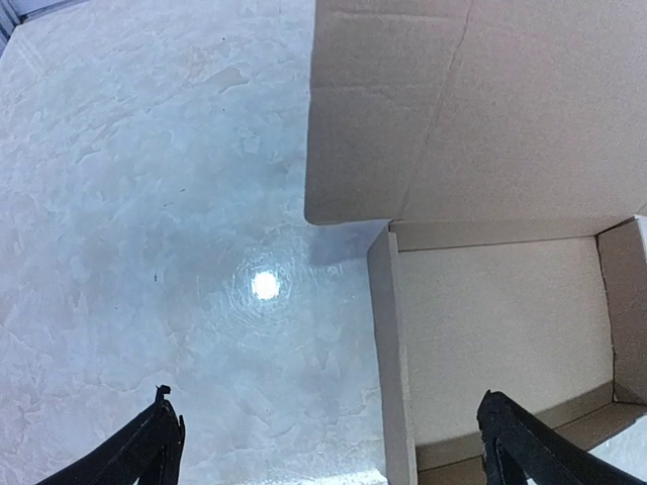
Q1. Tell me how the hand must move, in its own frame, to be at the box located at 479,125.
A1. right 6.8 centimetres, then up 7.1 centimetres, then forward 8.8 centimetres

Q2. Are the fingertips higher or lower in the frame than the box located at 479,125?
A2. lower

